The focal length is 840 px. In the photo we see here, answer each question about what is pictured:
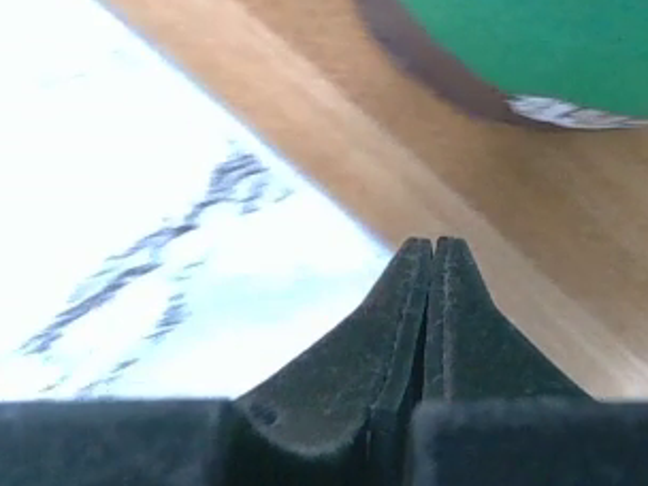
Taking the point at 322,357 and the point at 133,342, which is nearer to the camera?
the point at 322,357

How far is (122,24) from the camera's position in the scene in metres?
0.19

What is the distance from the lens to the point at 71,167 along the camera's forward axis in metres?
0.20

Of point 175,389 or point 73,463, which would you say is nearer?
point 73,463

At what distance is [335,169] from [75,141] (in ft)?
0.20

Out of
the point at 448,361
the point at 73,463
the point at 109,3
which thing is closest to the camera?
the point at 73,463

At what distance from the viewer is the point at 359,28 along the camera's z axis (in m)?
0.20

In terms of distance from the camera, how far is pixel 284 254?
0.21 meters

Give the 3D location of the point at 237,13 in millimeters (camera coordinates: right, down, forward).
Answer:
(-20, -53, 195)

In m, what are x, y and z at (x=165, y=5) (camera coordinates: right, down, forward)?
(-0.035, -0.054, 0.192)

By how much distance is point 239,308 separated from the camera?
20.9 centimetres

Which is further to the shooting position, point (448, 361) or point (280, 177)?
point (280, 177)

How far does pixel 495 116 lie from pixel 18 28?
11.1 cm

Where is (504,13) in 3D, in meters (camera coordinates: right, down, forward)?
(0.032, -0.041, 0.143)

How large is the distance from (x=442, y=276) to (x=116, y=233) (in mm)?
104

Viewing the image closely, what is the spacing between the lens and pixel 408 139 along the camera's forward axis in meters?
0.20

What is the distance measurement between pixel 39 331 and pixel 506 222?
0.11 metres

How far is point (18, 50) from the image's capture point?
0.20 m

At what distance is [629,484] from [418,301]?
3.15 inches

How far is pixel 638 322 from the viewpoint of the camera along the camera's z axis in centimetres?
21.2

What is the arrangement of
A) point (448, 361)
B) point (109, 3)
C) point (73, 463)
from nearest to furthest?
point (73, 463) → point (448, 361) → point (109, 3)

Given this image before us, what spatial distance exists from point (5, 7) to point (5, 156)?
0.111ft

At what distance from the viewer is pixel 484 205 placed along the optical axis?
0.20 m
